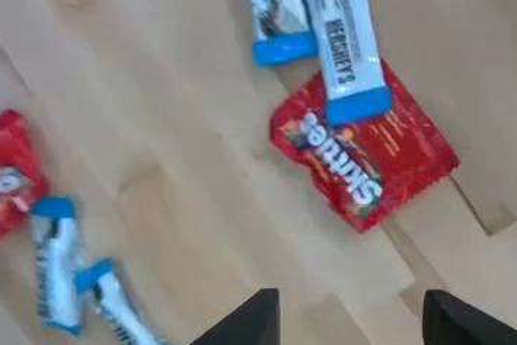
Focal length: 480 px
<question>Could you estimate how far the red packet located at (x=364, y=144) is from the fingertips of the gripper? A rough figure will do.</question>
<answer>About 15 cm.</answer>
